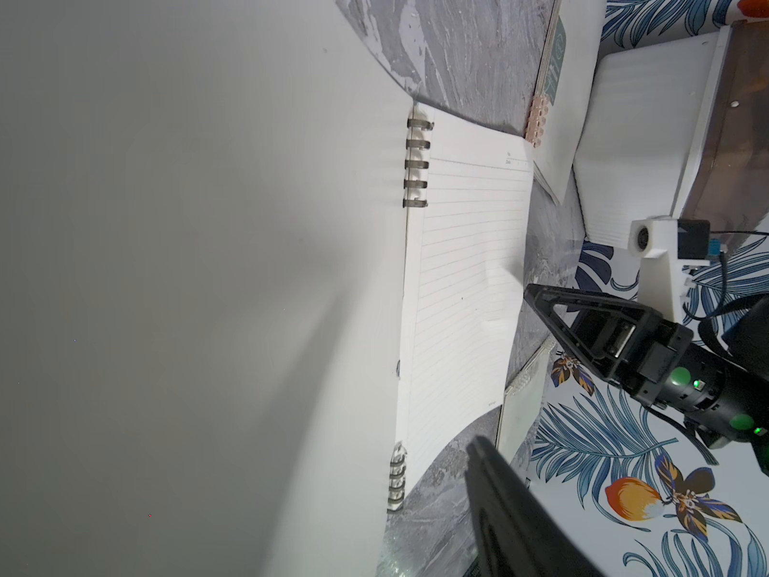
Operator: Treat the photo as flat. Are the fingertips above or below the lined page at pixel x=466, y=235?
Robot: Below.
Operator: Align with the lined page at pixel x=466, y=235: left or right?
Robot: Right.
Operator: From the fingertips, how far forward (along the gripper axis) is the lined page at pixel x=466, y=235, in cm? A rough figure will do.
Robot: 17 cm.
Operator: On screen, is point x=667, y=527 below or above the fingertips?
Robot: Below.
